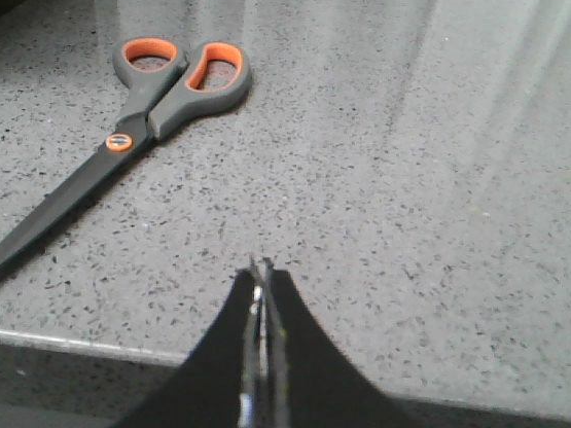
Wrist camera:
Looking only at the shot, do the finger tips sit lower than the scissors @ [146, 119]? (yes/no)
yes

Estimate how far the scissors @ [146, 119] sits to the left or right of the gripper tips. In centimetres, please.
5.8 to the left

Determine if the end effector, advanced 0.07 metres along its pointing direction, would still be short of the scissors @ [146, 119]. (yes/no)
yes

